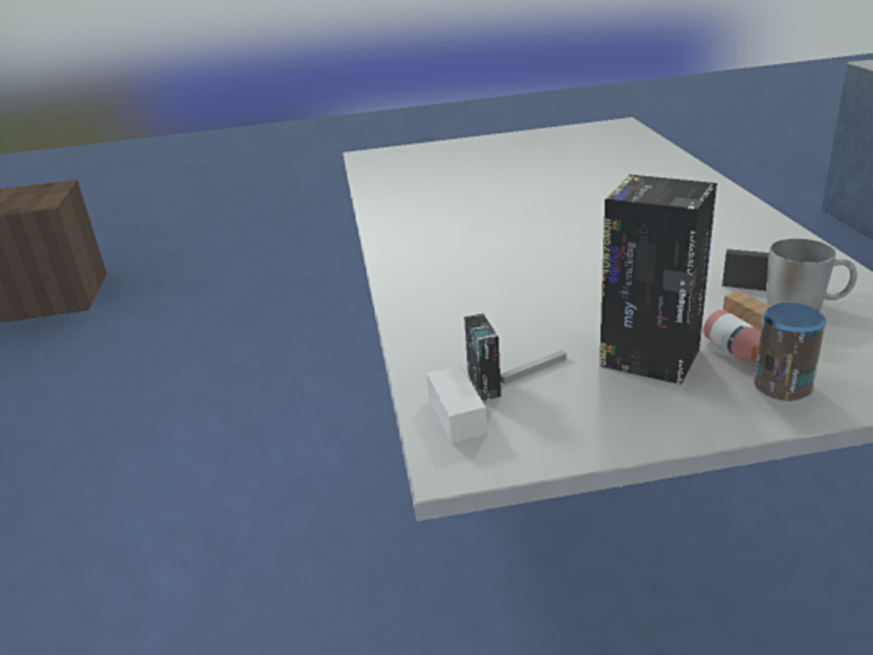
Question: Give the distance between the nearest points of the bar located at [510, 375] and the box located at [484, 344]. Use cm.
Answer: around 1 centimetre

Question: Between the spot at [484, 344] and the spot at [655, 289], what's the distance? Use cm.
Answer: around 23 centimetres

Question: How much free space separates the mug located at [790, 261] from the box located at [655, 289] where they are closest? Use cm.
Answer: around 16 centimetres

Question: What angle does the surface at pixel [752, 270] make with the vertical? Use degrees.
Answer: around 0°

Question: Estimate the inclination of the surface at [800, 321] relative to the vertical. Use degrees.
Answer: around 89°

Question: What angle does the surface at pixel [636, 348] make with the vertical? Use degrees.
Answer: around 0°

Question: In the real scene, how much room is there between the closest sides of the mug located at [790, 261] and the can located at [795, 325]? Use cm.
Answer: around 15 centimetres

